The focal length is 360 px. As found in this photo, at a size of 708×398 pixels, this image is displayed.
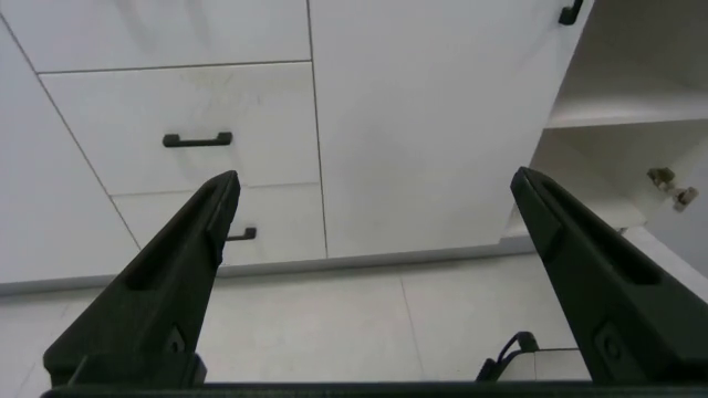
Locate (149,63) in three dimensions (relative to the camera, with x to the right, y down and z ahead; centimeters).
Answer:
(-27.6, -19.2, 49.8)

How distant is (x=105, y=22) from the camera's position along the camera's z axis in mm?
463

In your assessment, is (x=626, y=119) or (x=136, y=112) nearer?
(x=136, y=112)

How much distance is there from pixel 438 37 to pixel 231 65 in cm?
29.3

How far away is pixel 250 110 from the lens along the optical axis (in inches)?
21.64

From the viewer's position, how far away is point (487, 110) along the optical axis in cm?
59.1

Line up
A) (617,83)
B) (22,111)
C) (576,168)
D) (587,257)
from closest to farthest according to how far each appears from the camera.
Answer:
(587,257), (22,111), (617,83), (576,168)

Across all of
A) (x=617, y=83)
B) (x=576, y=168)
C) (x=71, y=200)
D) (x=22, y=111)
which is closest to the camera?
(x=22, y=111)

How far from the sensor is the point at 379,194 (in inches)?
26.90

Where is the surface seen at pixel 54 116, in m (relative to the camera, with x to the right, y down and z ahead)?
(-0.434, -0.127, 0.532)

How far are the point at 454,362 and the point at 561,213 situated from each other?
28.11 inches

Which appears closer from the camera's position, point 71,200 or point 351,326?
point 71,200

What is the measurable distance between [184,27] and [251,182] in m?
0.26

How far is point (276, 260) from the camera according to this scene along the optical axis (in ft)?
2.52

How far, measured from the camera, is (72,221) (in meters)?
0.65

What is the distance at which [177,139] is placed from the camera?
0.56 meters

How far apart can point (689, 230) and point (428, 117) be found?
64.2 centimetres

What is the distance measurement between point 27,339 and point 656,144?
1.41 meters

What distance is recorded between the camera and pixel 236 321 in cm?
78.4

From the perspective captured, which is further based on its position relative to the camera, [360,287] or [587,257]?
[360,287]

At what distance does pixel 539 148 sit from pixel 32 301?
4.282 feet

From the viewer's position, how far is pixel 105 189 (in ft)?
2.02

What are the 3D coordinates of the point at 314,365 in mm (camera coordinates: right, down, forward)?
(-72, 323, 722)
